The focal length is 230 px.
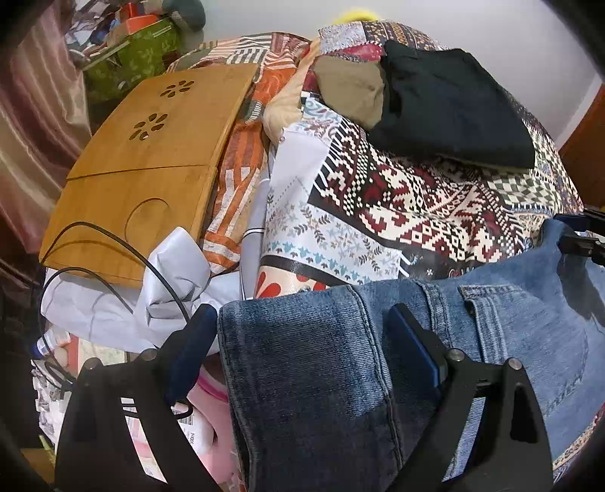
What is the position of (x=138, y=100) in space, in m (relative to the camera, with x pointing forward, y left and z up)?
(0.338, 0.362, 0.315)

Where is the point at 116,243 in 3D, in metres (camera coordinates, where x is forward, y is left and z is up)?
(0.211, 0.223, 0.000)

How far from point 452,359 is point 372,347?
0.128 feet

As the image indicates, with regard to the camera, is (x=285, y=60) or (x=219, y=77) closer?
(x=219, y=77)

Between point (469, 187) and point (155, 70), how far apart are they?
1263 mm

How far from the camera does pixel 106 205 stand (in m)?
0.230

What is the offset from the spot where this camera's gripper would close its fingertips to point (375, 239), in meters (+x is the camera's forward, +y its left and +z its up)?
(0.038, -0.054, 0.038)

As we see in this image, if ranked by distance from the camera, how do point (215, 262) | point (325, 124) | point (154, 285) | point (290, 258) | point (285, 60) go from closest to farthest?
point (290, 258) → point (154, 285) → point (325, 124) → point (215, 262) → point (285, 60)

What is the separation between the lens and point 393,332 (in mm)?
96

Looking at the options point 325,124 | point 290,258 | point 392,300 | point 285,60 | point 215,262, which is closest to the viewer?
point 392,300

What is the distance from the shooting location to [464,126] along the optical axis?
0.198m

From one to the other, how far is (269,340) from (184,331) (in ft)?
0.126

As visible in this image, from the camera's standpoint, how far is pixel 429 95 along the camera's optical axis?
0.205 meters

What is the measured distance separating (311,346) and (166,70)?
0.864 m

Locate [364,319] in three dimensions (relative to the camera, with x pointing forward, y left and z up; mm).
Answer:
(102, -29, -36)

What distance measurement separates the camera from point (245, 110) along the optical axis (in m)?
0.433

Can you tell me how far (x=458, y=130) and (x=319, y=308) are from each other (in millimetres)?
250

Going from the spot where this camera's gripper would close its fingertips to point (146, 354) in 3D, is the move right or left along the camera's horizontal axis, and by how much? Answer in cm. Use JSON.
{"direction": "left", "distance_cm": 5.8}

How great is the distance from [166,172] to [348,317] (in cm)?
28.2

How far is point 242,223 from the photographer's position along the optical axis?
28.4 cm

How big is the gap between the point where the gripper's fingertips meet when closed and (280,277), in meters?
0.020

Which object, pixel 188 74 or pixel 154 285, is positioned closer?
pixel 154 285

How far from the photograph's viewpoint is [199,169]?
26.1 cm

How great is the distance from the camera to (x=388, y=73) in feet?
0.846

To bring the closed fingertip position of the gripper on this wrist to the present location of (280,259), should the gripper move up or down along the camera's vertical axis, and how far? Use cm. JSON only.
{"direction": "up", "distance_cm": 2.5}

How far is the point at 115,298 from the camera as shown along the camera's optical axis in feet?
0.846
